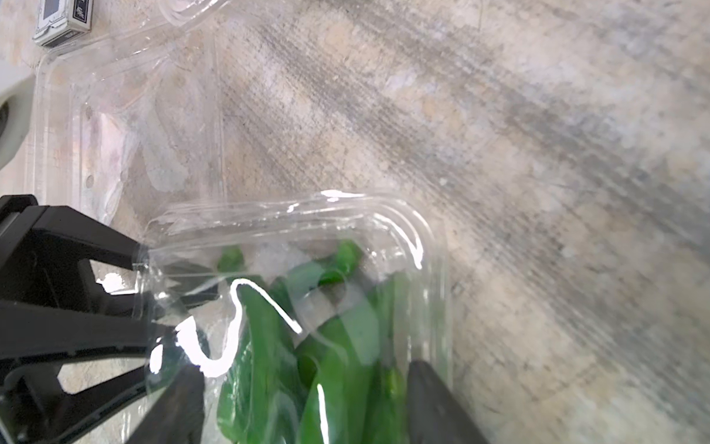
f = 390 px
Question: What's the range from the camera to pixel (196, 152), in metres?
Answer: 0.225m

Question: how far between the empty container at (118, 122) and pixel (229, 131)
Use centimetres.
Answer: 11.4cm

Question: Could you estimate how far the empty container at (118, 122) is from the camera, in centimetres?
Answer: 26.1cm

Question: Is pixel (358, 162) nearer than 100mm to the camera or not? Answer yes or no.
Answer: no

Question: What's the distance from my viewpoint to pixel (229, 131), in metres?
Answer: 0.213m

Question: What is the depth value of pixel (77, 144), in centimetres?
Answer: 28.5cm

